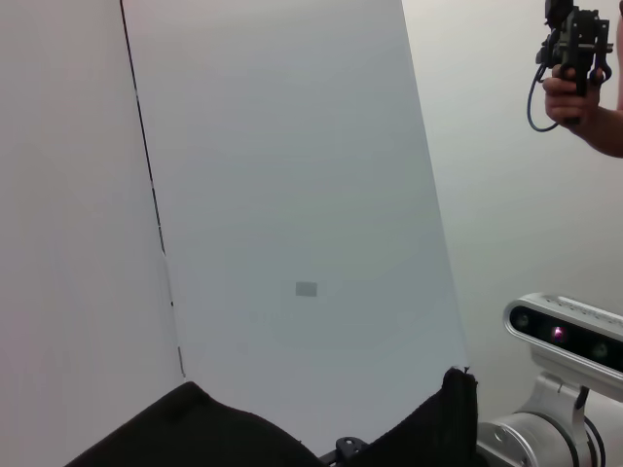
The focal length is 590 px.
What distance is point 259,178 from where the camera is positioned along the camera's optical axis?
902 millimetres

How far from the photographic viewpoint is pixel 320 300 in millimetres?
899

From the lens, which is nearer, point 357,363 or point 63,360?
point 63,360

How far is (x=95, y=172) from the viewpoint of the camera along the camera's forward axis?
0.760 m

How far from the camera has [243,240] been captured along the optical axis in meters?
0.905

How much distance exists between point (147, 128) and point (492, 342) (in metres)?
0.803

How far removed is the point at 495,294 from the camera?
4.068ft

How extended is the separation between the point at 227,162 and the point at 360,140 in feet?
0.673

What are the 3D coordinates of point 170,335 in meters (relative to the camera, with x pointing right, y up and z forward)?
(-0.200, -0.148, 0.888)

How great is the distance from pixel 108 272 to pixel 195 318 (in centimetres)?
19.8

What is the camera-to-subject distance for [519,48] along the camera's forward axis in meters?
1.154

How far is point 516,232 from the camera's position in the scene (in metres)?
1.220

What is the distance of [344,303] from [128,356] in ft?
1.043

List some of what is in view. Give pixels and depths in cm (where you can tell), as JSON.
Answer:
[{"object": "pale panelled wall", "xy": [292, 195], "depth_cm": 89.9}, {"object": "black controller", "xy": [575, 57]}]

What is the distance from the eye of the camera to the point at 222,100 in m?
0.903

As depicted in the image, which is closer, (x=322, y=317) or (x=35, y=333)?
(x=35, y=333)

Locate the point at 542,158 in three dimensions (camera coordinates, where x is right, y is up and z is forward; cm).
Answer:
(47.0, 15.5, 118.3)

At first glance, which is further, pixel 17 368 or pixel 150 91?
pixel 150 91
